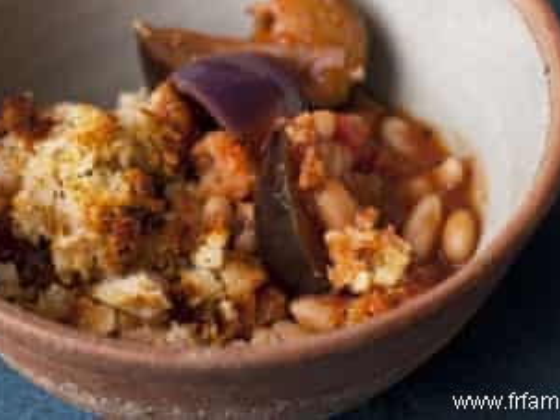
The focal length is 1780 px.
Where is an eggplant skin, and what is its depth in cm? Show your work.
Location: (287, 224)
Opposite edges: (272, 135), (304, 293)
Apparent size = √((304 - 272)² + (293 - 135)²) = 161 px
Physical size ≈ 3.4 cm
Distance = focal length × physical size / apparent size = 1780 × 3.4 / 161 = 37.6 cm
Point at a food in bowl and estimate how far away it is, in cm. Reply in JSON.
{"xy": [228, 189], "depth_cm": 39.6}
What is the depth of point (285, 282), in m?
0.385
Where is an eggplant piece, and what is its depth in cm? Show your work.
Location: (206, 45)
Opposite edges: (137, 47), (344, 58)
Apparent size = √((344 - 137)² + (58 - 47)²) = 207 px
Physical size ≈ 5.0 cm
Distance = focal length × physical size / apparent size = 1780 × 5.0 / 207 = 43.0 cm
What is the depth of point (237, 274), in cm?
38.0
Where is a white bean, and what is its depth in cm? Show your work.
Location: (424, 226)
Opposite edges: (416, 256), (431, 195)
Apparent size = √((431 - 416)² + (256 - 195)²) = 63 px
Physical size ≈ 1.4 cm
Distance = focal length × physical size / apparent size = 1780 × 1.4 / 63 = 39.6 cm
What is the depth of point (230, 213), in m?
0.391
